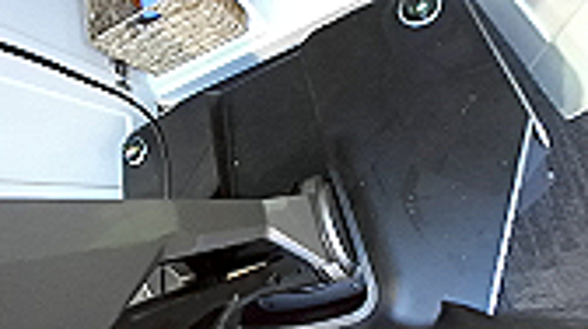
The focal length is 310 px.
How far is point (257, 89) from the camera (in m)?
0.563
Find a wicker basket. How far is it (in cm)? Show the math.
Pixel: (197, 26)
Edge pixels: (92, 36), (236, 36)
Size in the image = 236 - 92 = 144 px
Real size: about 31.0 cm
Distance from the camera = focal length * real size / size in the image = 310 * 31.0 / 144 = 66.7 cm
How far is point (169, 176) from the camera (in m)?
0.551
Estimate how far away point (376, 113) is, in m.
0.412
